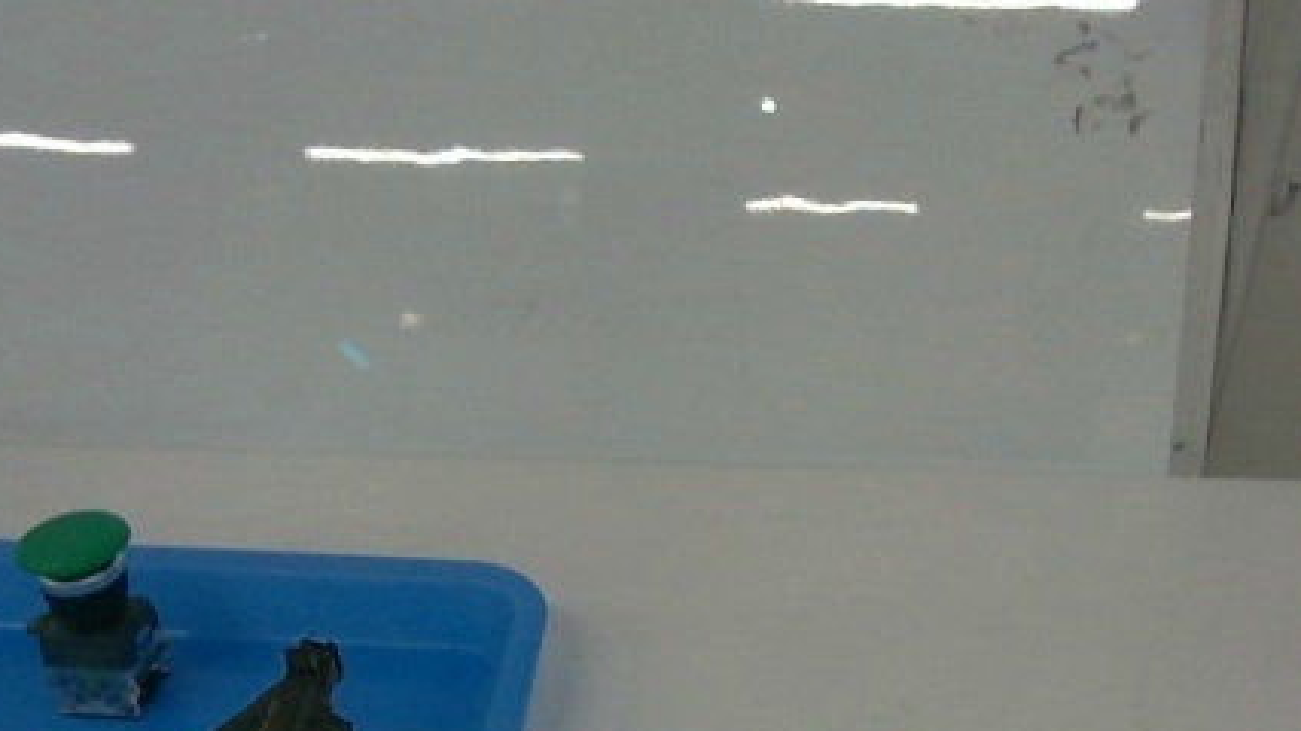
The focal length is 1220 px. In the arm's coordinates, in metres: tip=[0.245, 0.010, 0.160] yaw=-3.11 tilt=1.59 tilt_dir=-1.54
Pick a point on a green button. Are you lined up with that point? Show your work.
Green button: pixel (74, 546)
Where the gripper would land if it went straight down: below the image
Error right in the image ~ -0.244 m
Error up in the image ~ 0.282 m
Image right, in the arm's axes = (cos(yaw), sin(yaw)) = (cos(-3.11), sin(-3.11)) = (-1.000, -0.032)
Image up, in the arm's axes = (-sin(yaw), cos(yaw)) = (0.032, -1.000)
Move = error right * image right + error up * image up = -0.244 * (-1.000, -0.032) + 0.282 * (0.032, -1.000) = (0.253, -0.274) m
Target = tip + move = (0.245, 0.010) + (0.253, -0.274) = (0.498, -0.264) m
Distance to move = sqrt(0.253**2 + (-0.274)**2) = 0.373 m
Lined up (within 0.02 m)? 0.373 >= 0.02, so no
